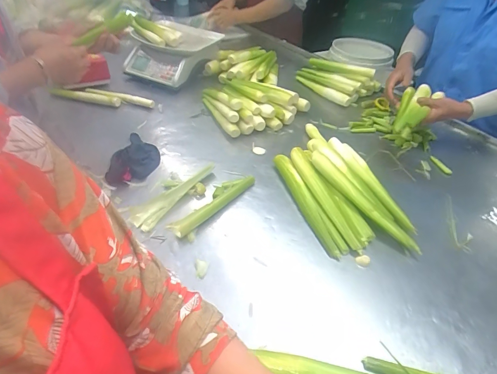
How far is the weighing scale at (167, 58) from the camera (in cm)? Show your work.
Edge pixels: (130, 33), (216, 54)
Real size: about 31.7 cm
Size in the image = sqrt((216 - 130)^2 + (54 - 33)^2) = 89 px
Focal length: about 330 px
Depth = focal length * real size / size in the image = 330 * 31.7 / 89 = 117.5 cm
